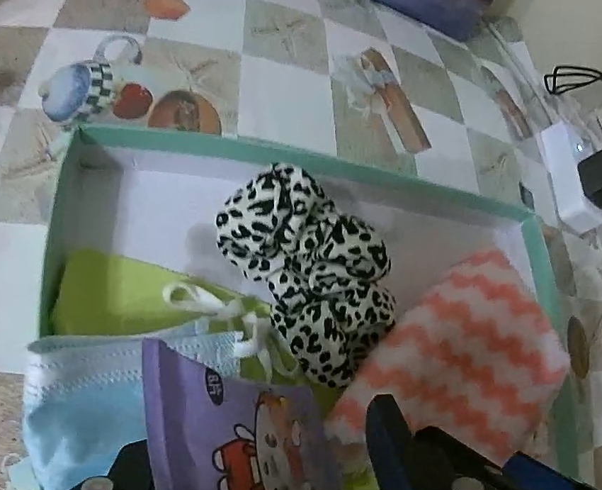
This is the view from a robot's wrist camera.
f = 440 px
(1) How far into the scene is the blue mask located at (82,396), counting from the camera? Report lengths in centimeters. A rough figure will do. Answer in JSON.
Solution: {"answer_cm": 11}
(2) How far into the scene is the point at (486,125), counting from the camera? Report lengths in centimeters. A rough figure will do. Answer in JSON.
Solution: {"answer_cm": 35}
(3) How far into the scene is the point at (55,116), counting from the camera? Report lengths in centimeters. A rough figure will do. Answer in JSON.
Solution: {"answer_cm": 19}
